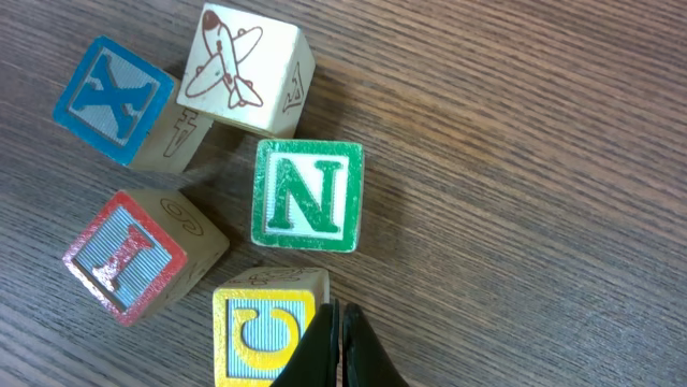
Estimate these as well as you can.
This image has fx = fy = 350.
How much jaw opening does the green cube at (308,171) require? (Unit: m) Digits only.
0.029
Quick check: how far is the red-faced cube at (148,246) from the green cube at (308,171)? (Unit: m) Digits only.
0.052
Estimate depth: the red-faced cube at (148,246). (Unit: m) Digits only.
0.100
